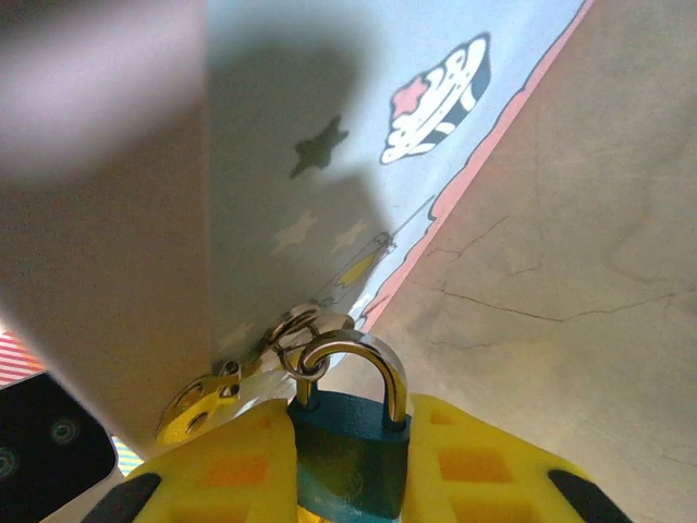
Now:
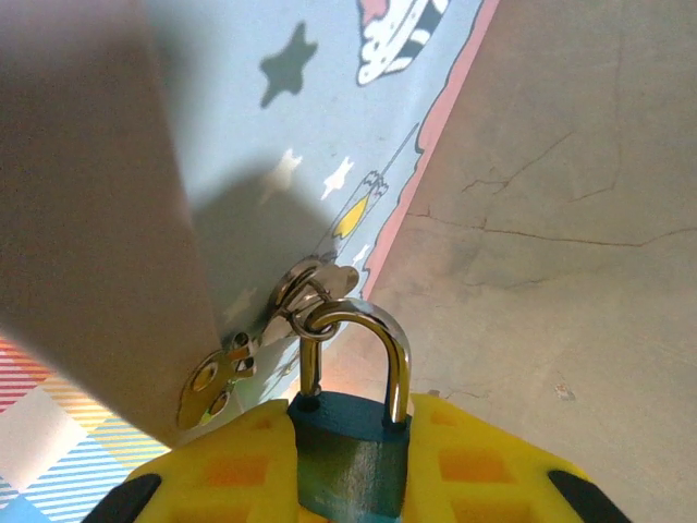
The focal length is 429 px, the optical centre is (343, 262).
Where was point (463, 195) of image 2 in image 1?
[428, 259]
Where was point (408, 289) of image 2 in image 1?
[383, 340]
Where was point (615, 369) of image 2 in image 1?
[551, 441]
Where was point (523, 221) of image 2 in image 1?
[473, 288]
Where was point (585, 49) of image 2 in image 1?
[513, 152]
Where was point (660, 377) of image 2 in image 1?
[587, 452]
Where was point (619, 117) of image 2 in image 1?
[539, 209]
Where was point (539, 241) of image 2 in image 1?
[486, 308]
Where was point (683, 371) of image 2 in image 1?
[604, 447]
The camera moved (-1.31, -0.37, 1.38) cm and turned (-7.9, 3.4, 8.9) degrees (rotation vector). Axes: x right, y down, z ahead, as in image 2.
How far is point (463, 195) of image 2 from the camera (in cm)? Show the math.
In image 1: (428, 259)
Lens distortion: small
Corrected for the turn = (428, 259) rotated by (7.9, -3.4, -8.9) degrees = (397, 189)
Parallax in x = 397 - 463 = -66 px
Pixels from centre = 397 - 343 = 54 px
Depth = (focal length · move right - pixels from centre · move ahead) / parallax = (429 · (-1.31) - 54 · 1.38) / (-66) = (-561.99 - 74.52) / (-66) = -636.51 / (-66) = 9.6 cm
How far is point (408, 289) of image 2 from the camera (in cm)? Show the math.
In image 1: (383, 340)
Lens distortion: small
Corrected for the turn = (383, 340) rotated by (7.9, -3.4, -8.9) degrees = (364, 275)
Parallax in x = 364 - 408 = -44 px
Pixels from centre = 364 - 343 = 21 px
Depth = (focal length · move right - pixels from centre · move ahead) / parallax = (429 · (-1.31) - 21 · 1.38) / (-44) = (-561.99 - 28.98) / (-44) = -590.97 / (-44) = 13.4 cm
